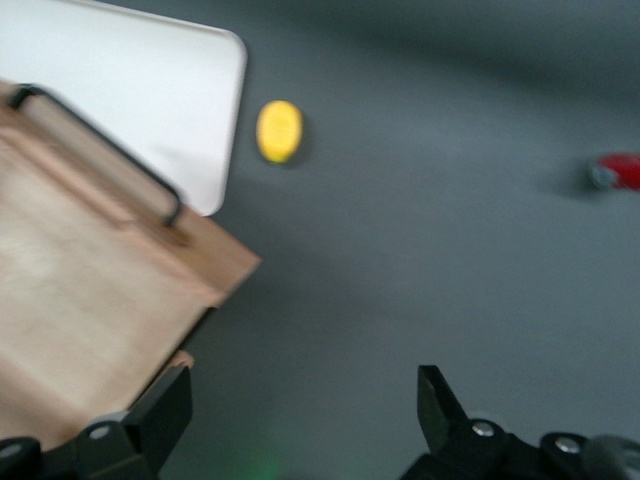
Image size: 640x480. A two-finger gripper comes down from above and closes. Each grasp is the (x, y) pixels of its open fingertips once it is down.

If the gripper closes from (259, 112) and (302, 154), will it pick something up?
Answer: Yes

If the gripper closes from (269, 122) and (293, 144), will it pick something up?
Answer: No

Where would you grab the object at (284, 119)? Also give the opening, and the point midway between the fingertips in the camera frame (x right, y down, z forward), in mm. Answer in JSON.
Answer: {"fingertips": [[256, 132], [307, 134]], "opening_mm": 74, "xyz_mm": [-62, -154, 555]}

